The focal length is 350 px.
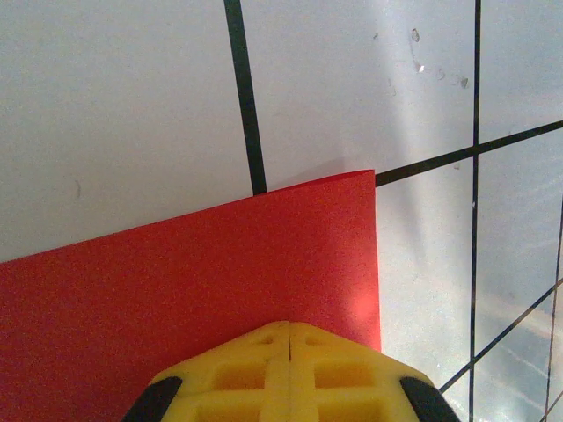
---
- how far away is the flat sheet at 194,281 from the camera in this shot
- 7.6 cm
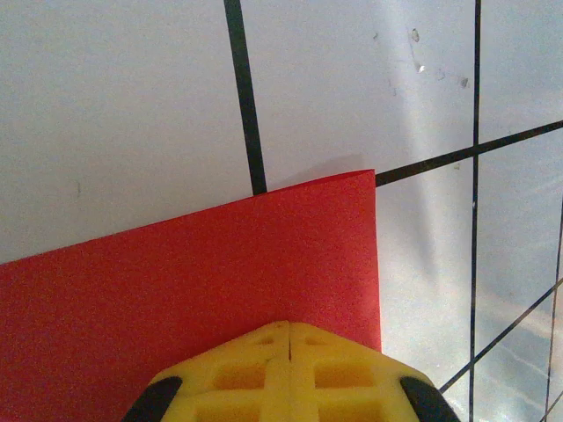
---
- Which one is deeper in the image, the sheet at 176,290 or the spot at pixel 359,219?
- the spot at pixel 359,219
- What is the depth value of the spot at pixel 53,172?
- 5.9 cm
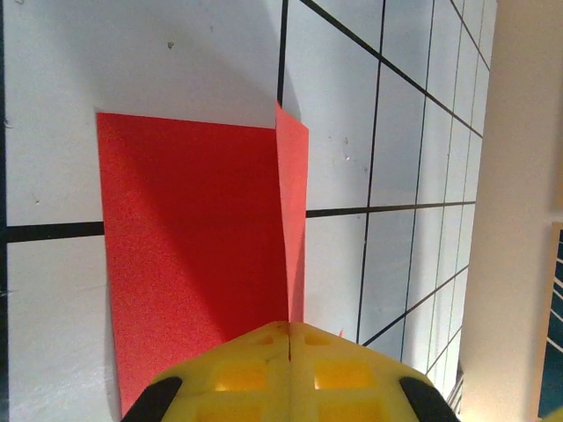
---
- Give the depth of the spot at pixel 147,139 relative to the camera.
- 10.6 cm
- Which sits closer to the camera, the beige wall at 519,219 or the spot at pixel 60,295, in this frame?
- the spot at pixel 60,295
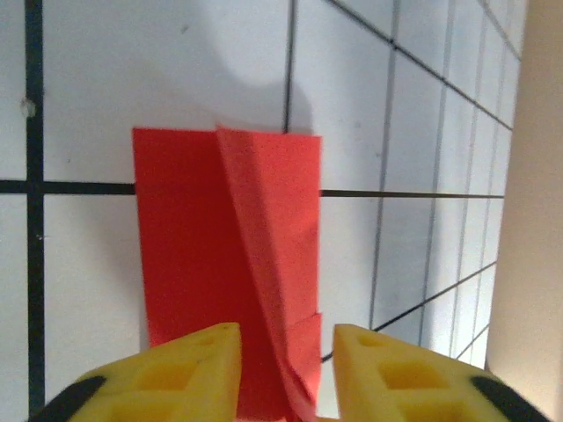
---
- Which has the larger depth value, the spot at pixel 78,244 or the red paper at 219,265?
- the red paper at 219,265
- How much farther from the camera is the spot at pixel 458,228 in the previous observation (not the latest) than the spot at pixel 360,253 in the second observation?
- 35.4 cm
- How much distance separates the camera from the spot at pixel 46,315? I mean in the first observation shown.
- 6.2 cm
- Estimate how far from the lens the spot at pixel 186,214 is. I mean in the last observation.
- 13.0 cm
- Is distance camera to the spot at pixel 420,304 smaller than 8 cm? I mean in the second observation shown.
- no
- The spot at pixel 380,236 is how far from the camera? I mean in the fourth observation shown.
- 24.5 cm
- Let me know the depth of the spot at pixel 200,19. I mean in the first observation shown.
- 6.9 cm
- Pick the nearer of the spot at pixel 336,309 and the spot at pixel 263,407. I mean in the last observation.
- the spot at pixel 263,407
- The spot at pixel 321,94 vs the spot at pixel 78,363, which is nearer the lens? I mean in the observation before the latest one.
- the spot at pixel 78,363
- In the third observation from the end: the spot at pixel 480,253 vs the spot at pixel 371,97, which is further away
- the spot at pixel 480,253
